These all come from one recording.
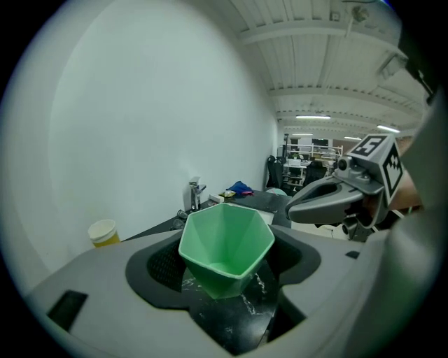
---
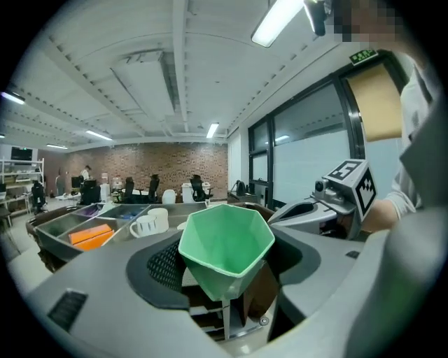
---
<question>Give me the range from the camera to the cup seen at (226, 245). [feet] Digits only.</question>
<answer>0.4</answer>
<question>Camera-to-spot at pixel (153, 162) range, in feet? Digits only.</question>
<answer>12.0</answer>
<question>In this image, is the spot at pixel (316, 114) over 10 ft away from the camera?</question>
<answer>No.</answer>
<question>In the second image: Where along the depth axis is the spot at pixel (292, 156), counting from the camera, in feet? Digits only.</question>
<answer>6.1</answer>
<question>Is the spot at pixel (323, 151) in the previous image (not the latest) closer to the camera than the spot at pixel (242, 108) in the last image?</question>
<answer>No.</answer>
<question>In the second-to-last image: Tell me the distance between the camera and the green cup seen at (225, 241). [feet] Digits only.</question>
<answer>0.3</answer>
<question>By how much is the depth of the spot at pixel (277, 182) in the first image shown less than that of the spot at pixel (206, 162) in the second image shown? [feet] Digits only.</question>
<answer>8.6</answer>
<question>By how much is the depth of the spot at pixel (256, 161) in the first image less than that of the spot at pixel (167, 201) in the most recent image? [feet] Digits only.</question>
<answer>6.0</answer>
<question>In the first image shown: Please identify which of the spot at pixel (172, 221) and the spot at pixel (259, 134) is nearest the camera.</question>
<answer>spot at pixel (172, 221)</answer>
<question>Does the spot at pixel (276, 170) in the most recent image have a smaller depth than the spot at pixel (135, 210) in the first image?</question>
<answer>No.</answer>
